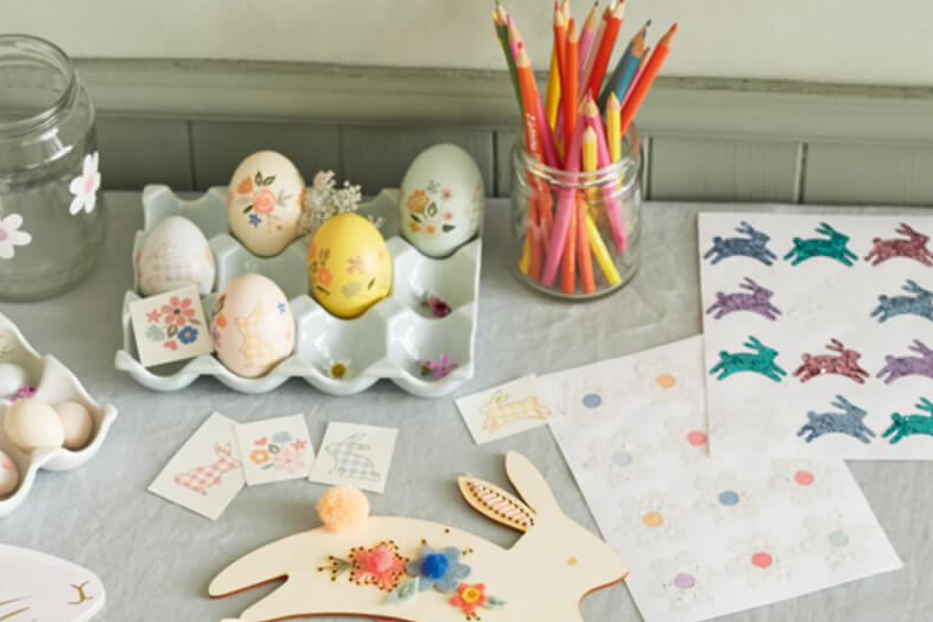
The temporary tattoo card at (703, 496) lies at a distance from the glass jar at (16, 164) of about 1.3 ft.
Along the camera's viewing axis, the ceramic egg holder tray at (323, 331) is 4.4 ft out.
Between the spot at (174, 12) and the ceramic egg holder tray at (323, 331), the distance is 0.7 ft.
